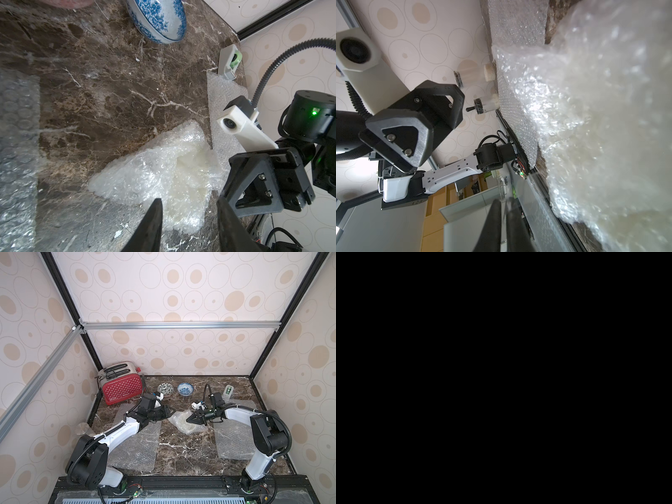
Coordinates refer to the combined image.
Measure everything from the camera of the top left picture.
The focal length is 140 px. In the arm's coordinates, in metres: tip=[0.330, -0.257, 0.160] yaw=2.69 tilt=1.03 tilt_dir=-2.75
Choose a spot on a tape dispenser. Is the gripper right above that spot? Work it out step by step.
Tape dispenser: pixel (229, 63)
Where the gripper would land: (137, 191)
Error right in the image ≈ 0.308 m
Error up in the image ≈ 0.312 m
Image right, in the arm's axes = (cos(yaw), sin(yaw)) = (cos(2.69), sin(2.69)) = (-0.900, 0.436)
Image up, in the arm's axes = (-sin(yaw), cos(yaw)) = (-0.436, -0.900)
Move = error right × image right + error up × image up = 0.308 × (-0.900, 0.436) + 0.312 × (-0.436, -0.900) = (-0.413, -0.147) m
Goal = tip + move = (0.330, -0.257) + (-0.413, -0.147) = (-0.083, -0.404) m
Length of the move = √((-0.413)² + (-0.147)²) = 0.438 m
Lined up (within 0.02 m)? 0.438 ≥ 0.02, so no
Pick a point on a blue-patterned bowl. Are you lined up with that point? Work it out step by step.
Blue-patterned bowl: pixel (157, 19)
Where the gripper would land: (137, 191)
Error right in the image ≈ 0.049 m
Error up in the image ≈ 0.281 m
Image right, in the arm's axes = (cos(yaw), sin(yaw)) = (cos(2.69), sin(2.69)) = (-0.900, 0.436)
Image up, in the arm's axes = (-sin(yaw), cos(yaw)) = (-0.436, -0.900)
Move = error right × image right + error up × image up = 0.049 × (-0.900, 0.436) + 0.281 × (-0.436, -0.900) = (-0.167, -0.232) m
Goal = tip + move = (0.330, -0.257) + (-0.167, -0.232) = (0.163, -0.489) m
Length of the move = √((-0.167)² + (-0.232)²) = 0.286 m
Lined up (within 0.02 m)? 0.286 ≥ 0.02, so no
